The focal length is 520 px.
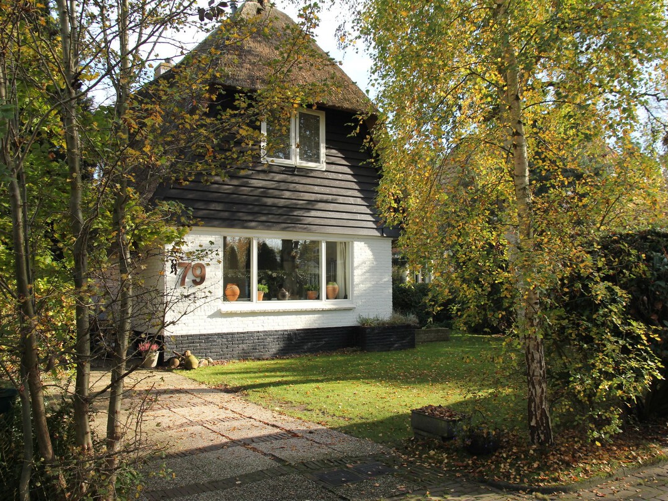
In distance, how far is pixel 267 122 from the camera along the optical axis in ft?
16.0

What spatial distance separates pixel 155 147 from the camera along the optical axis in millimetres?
3936

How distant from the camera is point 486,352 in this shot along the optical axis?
5.85m

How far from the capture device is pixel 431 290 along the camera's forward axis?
18.7ft

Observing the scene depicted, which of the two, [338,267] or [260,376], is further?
[338,267]

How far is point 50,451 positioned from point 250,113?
291 centimetres

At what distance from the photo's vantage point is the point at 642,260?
6121mm

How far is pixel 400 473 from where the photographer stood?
5.08 meters

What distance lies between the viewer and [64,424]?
14.0ft

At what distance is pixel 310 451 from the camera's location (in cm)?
569

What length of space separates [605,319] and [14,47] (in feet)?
18.8

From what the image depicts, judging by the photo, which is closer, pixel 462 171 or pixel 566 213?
pixel 566 213

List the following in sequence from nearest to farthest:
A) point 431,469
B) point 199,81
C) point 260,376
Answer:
point 199,81 → point 431,469 → point 260,376

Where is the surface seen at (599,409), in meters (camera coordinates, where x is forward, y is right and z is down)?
(5.37, 2.72, 1.63)

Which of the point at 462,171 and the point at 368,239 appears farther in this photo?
the point at 368,239

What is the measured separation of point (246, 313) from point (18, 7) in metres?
9.50

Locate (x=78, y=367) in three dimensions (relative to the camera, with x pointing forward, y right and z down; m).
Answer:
(3.55, -1.74, 0.80)

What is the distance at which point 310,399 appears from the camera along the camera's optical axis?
26.8ft

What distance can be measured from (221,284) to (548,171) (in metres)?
7.51

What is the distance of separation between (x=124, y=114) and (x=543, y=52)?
12.7 feet

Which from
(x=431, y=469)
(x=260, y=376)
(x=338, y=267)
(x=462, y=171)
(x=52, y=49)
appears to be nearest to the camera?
(x=52, y=49)

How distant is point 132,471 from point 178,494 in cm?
76

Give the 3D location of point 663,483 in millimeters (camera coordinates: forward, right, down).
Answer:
(5100, 3208, 2266)
